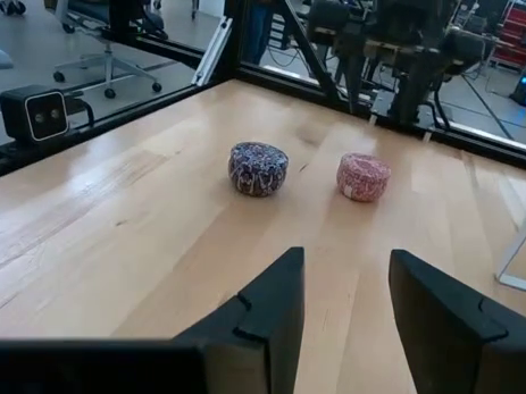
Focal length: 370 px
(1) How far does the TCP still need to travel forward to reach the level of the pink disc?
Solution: 12.2 inches
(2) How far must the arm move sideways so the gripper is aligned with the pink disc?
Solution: Right: 1.8 inches
